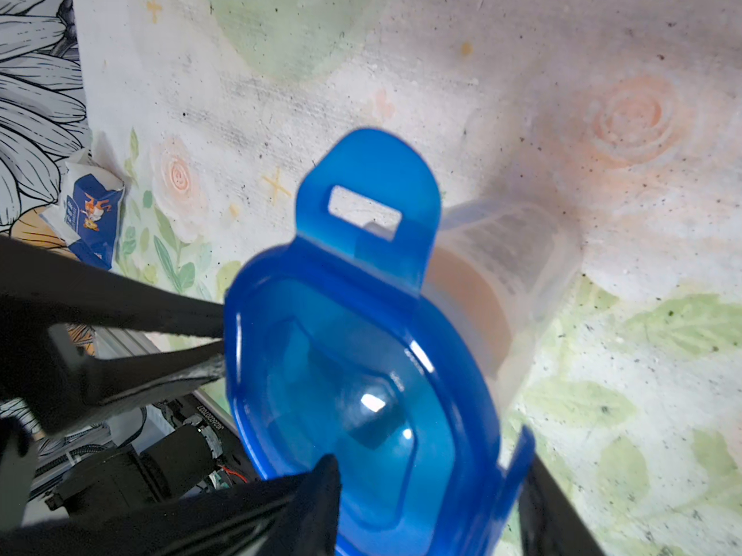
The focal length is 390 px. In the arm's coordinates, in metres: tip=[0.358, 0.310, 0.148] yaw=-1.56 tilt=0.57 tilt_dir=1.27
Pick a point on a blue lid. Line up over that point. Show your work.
Blue lid: at (357, 411)
Spot straight below the gripper: (427, 467)
Gap right in the image ≈ -0.013 m
Gap up in the image ≈ 0.016 m
Image right, in the arm's axes = (cos(yaw), sin(yaw)) = (cos(-1.56), sin(-1.56)) = (0.011, -1.000)
Image up, in the arm's axes = (-sin(yaw), cos(yaw)) = (1.000, 0.011)
Move = gap right · image right + gap up · image up = -0.013 · (0.011, -1.000) + 0.016 · (1.000, 0.011) = (0.016, 0.013) m
New position = tip + move = (0.358, 0.310) + (0.016, 0.013) = (0.374, 0.323) m
Distance to move = √(0.016² + 0.013²) = 0.021 m
Lined up before the move (within 0.02 m)? 0.021 ≥ 0.02, so no
